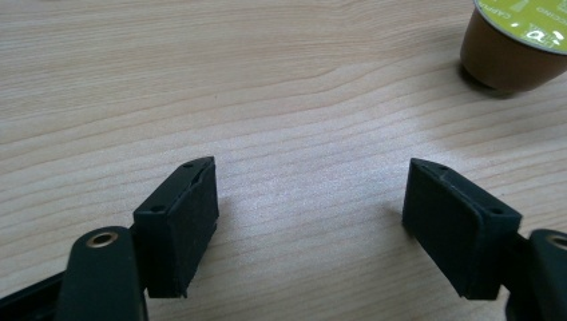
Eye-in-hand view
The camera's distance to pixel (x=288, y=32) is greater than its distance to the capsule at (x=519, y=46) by 53 mm.
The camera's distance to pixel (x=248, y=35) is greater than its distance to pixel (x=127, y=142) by 33 mm.
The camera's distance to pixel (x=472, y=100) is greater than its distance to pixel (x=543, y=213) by 27 mm.
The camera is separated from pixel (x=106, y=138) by 123 mm.
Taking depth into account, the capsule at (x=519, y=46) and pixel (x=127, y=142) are 155 mm apart.
